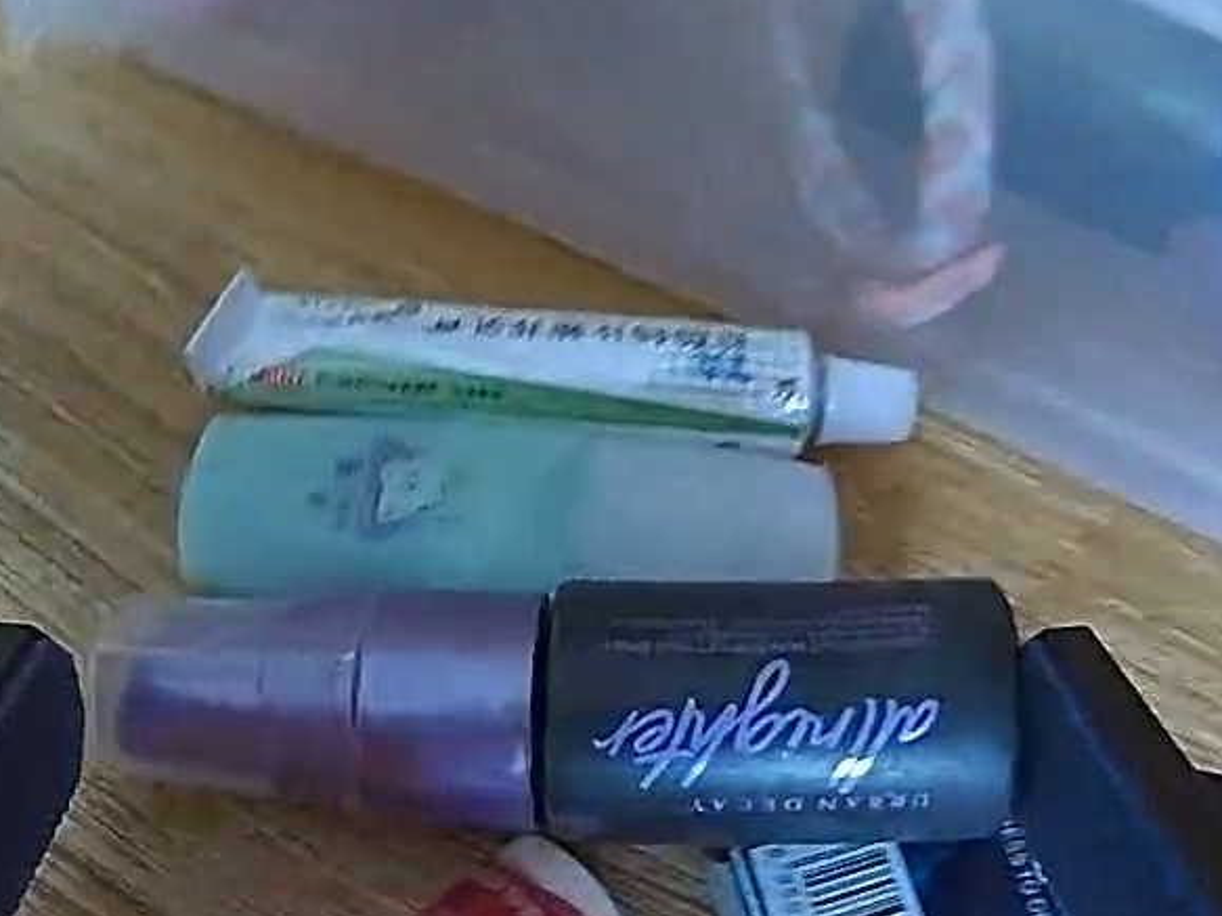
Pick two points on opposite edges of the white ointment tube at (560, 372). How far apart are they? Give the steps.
Real size ~ 8.6 cm
Edge pixels: (194, 335), (916, 409)
Size in pixels = sqrt((916 - 194)**2 + (409 - 335)**2) = 726 px
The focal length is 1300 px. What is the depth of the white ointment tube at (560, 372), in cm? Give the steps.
Depth = focal length * real size / size in pixels = 1300 * 8.6 / 726 = 15.4 cm
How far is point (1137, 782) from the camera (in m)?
0.084
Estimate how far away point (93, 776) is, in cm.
12.7
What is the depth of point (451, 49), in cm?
15.4
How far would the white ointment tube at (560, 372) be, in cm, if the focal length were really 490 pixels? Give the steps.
Depth = focal length * real size / size in pixels = 490 * 8.6 / 726 = 5.8 cm
